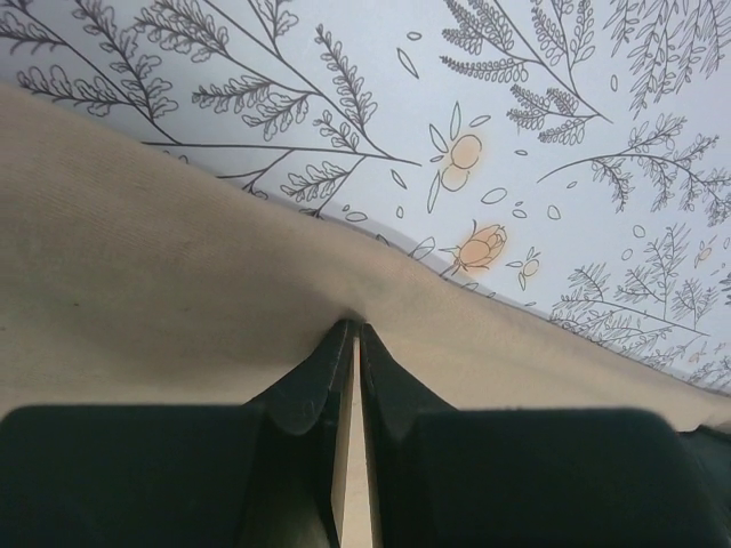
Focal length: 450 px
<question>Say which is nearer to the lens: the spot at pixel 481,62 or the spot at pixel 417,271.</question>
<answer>The spot at pixel 481,62</answer>
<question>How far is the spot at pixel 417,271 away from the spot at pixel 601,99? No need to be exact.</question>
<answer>8 cm</answer>
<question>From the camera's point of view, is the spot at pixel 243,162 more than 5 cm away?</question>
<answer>Yes</answer>
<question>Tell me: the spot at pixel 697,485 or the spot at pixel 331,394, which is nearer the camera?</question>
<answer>The spot at pixel 697,485</answer>
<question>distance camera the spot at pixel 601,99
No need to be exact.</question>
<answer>14 cm</answer>
